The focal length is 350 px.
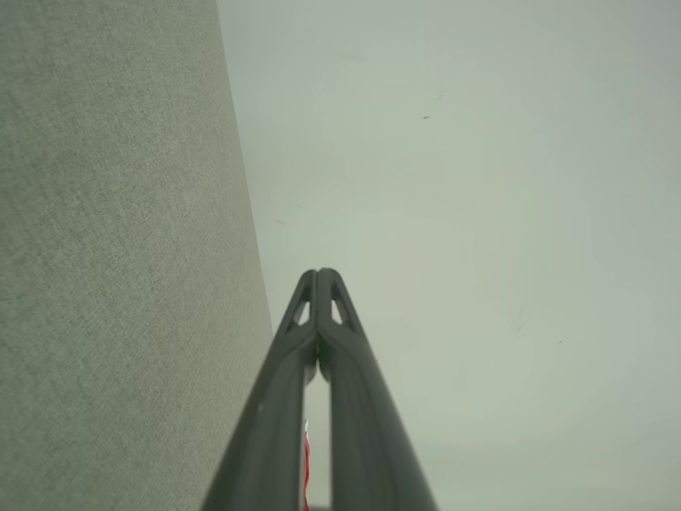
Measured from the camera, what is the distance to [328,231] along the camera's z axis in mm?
625

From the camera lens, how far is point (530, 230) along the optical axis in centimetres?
62.3

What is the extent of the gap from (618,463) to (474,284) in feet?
2.119

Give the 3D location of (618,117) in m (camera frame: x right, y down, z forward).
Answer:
(0.416, -0.207, 0.533)

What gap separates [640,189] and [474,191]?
272 millimetres

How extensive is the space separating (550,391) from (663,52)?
2.195 ft

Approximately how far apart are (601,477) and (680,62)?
36.35 inches

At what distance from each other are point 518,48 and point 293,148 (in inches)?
13.65

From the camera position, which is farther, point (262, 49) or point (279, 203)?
point (279, 203)

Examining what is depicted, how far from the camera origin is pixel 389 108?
53.0cm

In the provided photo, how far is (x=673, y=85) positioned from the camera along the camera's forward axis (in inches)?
19.83

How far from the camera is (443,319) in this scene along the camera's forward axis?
0.712 meters

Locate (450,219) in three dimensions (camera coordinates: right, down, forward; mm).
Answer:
(193, -63, 619)

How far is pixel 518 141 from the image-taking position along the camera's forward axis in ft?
1.820

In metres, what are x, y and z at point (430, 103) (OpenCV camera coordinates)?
(0.134, -0.228, 0.531)

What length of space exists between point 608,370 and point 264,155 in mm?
851

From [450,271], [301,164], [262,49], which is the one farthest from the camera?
[450,271]

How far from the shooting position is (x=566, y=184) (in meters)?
0.587

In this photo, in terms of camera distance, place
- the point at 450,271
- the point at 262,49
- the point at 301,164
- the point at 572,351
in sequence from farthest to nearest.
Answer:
1. the point at 572,351
2. the point at 450,271
3. the point at 301,164
4. the point at 262,49

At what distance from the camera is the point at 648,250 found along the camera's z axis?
2.093 feet

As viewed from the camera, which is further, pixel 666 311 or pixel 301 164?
pixel 666 311

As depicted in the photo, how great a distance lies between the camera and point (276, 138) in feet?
1.765
